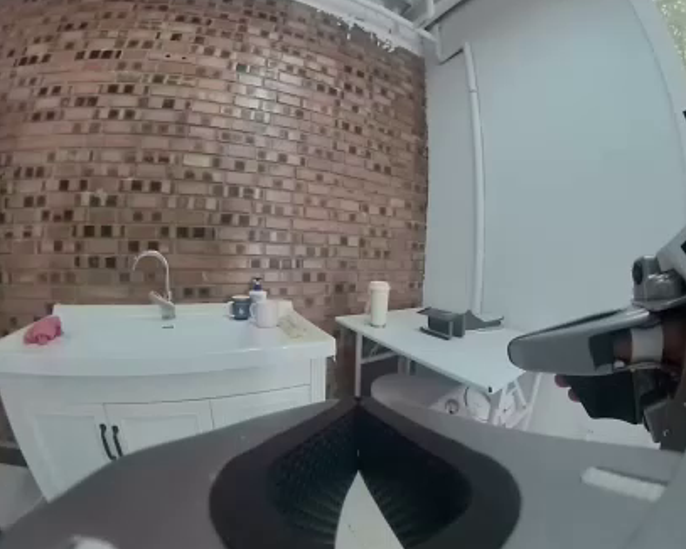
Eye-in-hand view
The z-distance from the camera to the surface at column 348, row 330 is 1.3 m.
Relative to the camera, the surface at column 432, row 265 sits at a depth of 1.5 m.
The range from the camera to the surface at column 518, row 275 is 1.0 m.
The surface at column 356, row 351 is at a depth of 1.3 m.
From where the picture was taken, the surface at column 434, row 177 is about 1.5 m away.
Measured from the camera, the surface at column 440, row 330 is 0.9 m away.
